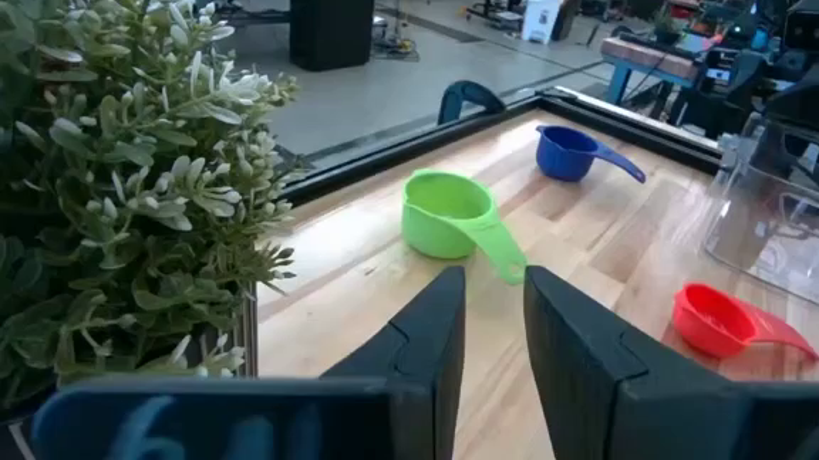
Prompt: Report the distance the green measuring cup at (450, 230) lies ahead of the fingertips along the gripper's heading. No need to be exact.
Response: The green measuring cup at (450, 230): 25 cm.

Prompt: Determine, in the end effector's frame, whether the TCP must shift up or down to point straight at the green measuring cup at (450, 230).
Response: The gripper should go down.

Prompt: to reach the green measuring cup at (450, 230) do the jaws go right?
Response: no

